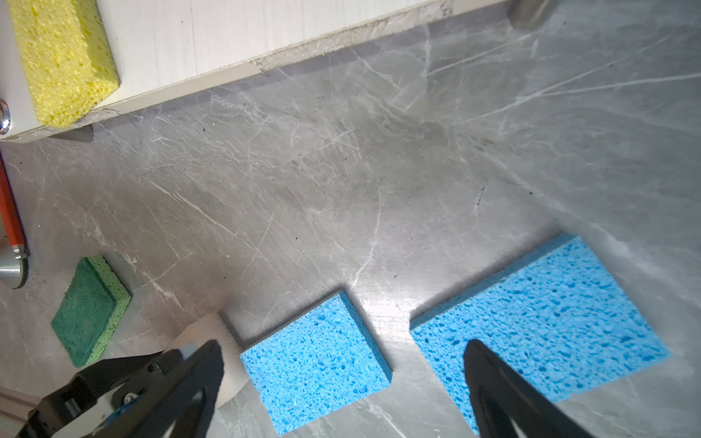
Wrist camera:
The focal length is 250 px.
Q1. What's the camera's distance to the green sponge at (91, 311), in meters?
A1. Maybe 0.287 m.

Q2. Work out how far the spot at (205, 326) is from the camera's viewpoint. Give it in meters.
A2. Looks like 0.241 m.

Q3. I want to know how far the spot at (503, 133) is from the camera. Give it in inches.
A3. 6.7 in from the camera.

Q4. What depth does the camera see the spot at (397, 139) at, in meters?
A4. 0.192 m.

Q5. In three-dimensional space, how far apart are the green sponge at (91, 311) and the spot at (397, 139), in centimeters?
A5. It comes to 38.6 cm.

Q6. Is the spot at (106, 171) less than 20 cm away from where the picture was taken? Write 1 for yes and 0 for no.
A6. 0

